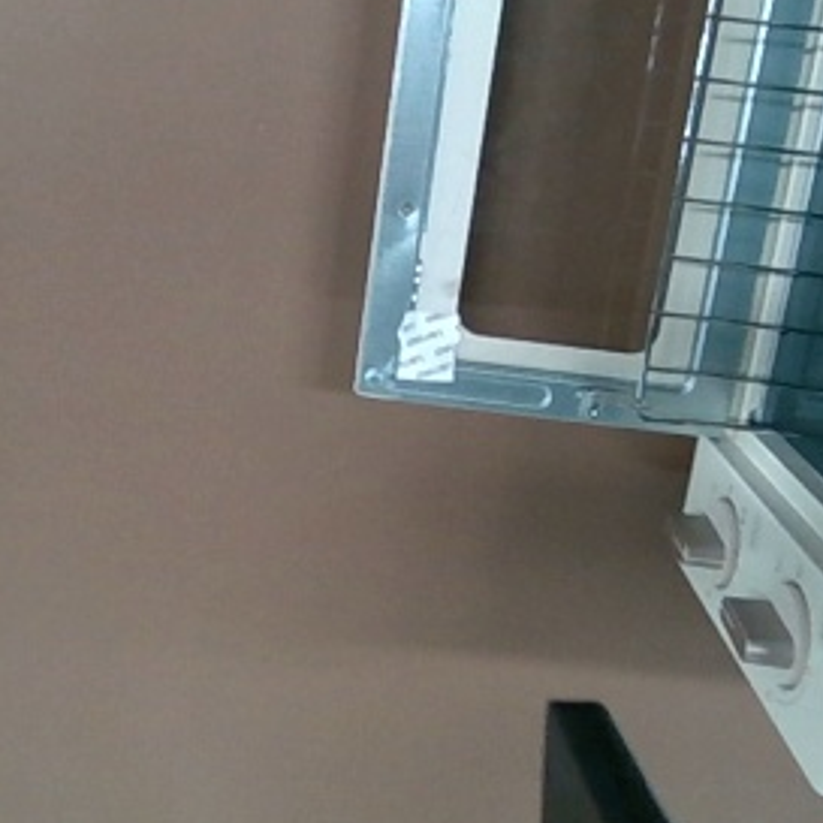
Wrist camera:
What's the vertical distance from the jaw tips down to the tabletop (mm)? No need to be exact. Around 385 millimeters
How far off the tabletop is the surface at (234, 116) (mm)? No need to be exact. Around 0 millimeters
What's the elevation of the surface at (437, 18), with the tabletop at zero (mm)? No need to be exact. Around 35 millimeters
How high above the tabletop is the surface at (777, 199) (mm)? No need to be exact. Around 46 millimeters
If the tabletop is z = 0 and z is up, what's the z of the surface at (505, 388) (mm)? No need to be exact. Around 40 millimeters
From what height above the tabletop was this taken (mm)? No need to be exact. Around 523 millimeters
